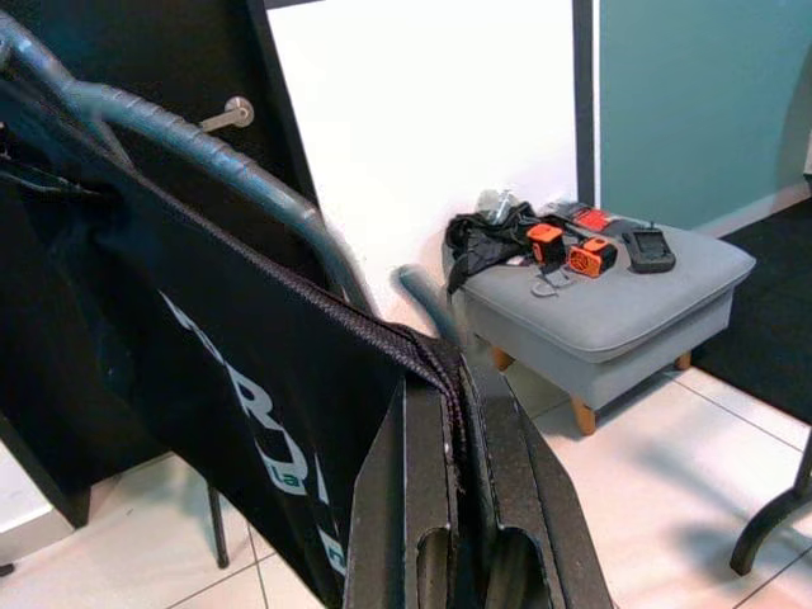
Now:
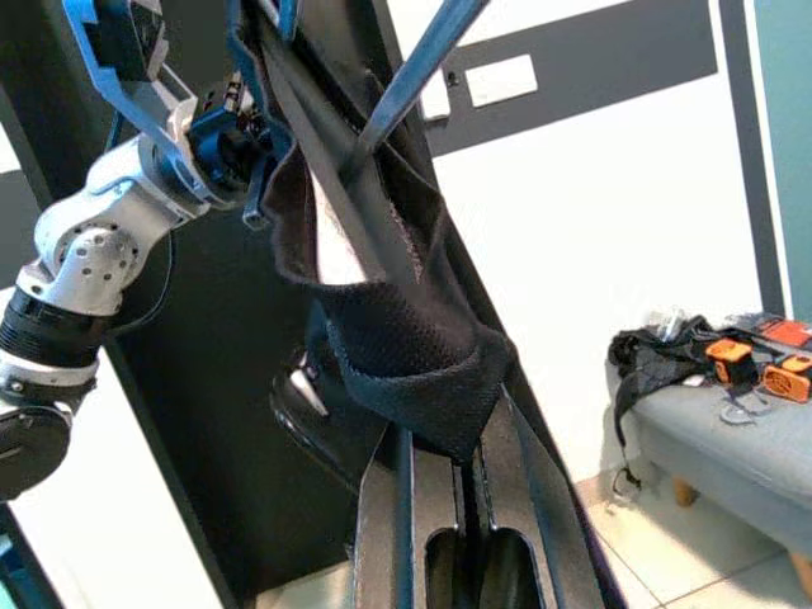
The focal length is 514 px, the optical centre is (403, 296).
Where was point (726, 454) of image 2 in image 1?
[533, 323]
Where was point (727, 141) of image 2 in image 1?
[563, 33]
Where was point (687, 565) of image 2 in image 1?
hidden
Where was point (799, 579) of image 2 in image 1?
[577, 418]
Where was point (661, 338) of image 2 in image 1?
[491, 221]
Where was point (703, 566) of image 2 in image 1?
hidden
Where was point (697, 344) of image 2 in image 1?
[520, 228]
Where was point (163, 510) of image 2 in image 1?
out of view
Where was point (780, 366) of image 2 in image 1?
[582, 246]
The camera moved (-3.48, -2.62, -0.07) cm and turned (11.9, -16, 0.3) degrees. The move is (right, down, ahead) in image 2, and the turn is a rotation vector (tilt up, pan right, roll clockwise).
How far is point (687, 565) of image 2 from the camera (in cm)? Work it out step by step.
In image 1: hidden, so can't triangulate
Depth by eye ≈ 110.6 cm
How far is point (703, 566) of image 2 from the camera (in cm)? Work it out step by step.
In image 1: hidden, so can't triangulate
Depth by eye ≈ 109.2 cm
